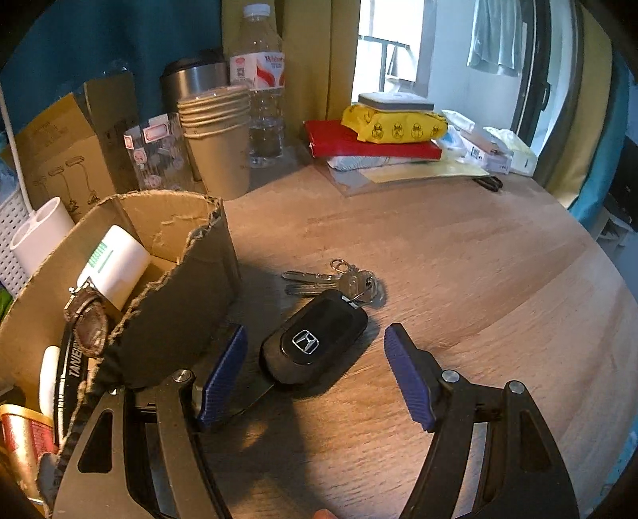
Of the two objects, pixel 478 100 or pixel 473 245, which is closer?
pixel 473 245

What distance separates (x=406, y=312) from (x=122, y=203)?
23.0 cm

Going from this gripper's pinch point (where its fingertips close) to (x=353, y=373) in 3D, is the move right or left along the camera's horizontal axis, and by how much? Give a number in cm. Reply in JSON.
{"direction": "right", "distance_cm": 2.0}

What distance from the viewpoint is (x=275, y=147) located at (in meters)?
0.29

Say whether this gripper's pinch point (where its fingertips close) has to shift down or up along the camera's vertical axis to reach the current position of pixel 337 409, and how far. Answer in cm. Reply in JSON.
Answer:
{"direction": "down", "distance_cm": 4.2}

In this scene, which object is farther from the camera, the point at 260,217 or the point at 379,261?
the point at 260,217

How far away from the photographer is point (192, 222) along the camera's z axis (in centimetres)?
14.1

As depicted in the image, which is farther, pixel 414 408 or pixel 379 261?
pixel 379 261

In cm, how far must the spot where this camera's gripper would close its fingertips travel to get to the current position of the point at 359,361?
3.2

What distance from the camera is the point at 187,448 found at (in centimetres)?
4.0

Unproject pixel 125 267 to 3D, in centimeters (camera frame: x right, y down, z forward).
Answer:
(-12.8, 0.4, 12.9)

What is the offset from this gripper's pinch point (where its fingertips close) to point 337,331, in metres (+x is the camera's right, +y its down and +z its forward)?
(0.011, 0.001, 0.001)

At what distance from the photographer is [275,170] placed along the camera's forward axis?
29.5 cm

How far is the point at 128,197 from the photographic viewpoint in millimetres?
145

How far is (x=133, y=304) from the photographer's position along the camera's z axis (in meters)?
0.07

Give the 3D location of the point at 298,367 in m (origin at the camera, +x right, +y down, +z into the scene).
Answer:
(-0.009, 0.053, 0.116)

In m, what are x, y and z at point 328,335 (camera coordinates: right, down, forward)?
(0.007, 0.040, 0.128)

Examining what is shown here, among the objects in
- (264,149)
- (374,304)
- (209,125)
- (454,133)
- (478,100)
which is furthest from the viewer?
(478,100)

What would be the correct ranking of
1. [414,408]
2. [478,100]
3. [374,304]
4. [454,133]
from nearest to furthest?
[414,408] < [374,304] < [454,133] < [478,100]

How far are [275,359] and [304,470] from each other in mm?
63

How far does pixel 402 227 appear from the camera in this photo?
21.5 cm

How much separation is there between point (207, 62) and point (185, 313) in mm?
266

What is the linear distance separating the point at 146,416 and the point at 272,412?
73mm

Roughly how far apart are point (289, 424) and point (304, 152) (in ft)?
1.06

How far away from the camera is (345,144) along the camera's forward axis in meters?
0.27

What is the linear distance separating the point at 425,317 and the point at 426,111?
0.26m

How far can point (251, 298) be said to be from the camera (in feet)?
0.54
